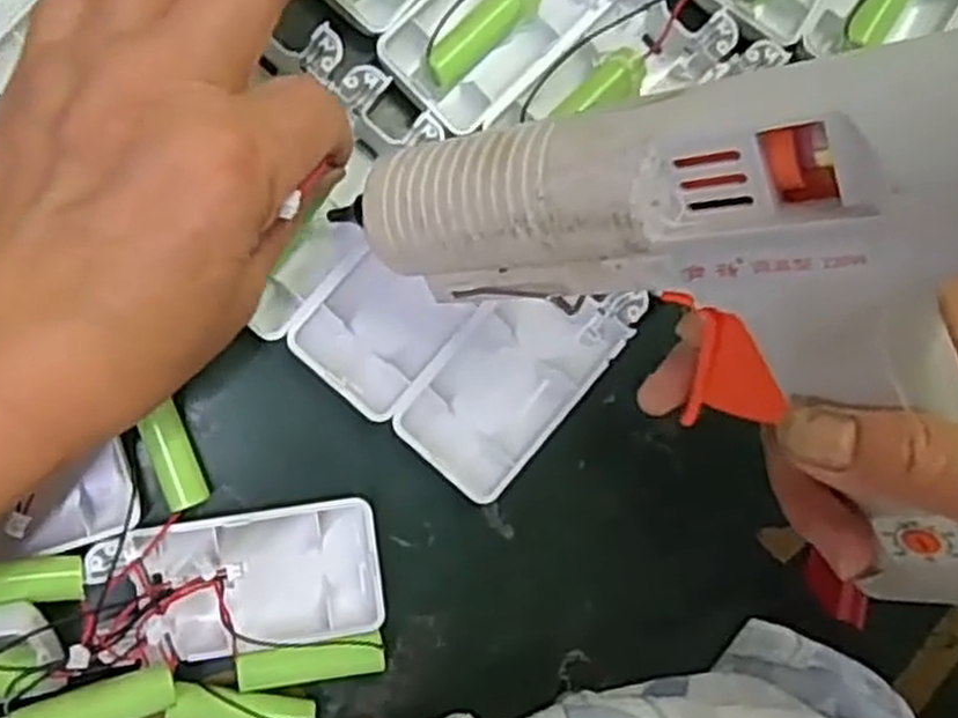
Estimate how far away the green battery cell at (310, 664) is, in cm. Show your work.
Endpoints: (235, 673), (385, 654)
Actual size ≈ 5.1 cm
Apparent size = sqrt((385 - 235)^2 + (673 - 654)^2) = 151 px
Focal length ≈ 900 px
Depth = focal length * actual size / apparent size = 900 * 5.1 / 151 = 30.4 cm
